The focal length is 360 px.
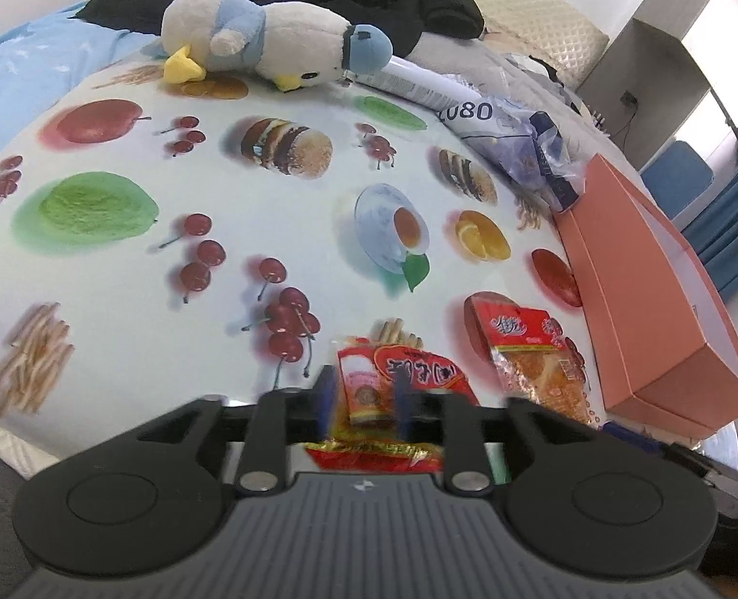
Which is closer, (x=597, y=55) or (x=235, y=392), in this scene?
(x=235, y=392)

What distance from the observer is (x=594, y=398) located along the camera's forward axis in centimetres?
27.8

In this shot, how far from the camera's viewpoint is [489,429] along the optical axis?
91 millimetres

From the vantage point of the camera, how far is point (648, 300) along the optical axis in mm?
267

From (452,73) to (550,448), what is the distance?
66.8 cm

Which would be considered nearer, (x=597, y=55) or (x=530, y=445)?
(x=530, y=445)

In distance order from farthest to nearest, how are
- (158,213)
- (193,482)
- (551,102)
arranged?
(551,102), (158,213), (193,482)

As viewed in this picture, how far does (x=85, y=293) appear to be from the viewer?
5.79 inches

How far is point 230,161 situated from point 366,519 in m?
0.280

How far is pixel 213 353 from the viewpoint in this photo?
0.549 ft

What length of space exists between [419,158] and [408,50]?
32.4 cm

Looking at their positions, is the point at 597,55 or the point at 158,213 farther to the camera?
the point at 597,55

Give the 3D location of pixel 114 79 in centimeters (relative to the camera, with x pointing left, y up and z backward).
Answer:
(27.6, 23.7, -26.1)

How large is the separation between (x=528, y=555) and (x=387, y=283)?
0.714 ft

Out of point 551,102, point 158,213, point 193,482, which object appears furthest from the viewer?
point 551,102

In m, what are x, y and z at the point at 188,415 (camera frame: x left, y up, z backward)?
(0.047, -0.031, -0.083)

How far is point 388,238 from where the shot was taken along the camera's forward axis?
0.281 m

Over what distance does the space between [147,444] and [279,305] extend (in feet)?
0.465

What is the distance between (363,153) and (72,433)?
33.7cm

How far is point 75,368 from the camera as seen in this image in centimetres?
12.6

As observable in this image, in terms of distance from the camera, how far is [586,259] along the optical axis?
376mm

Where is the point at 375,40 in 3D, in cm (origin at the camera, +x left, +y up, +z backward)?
(-0.8, 28.6, -32.4)

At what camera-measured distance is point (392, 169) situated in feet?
1.137
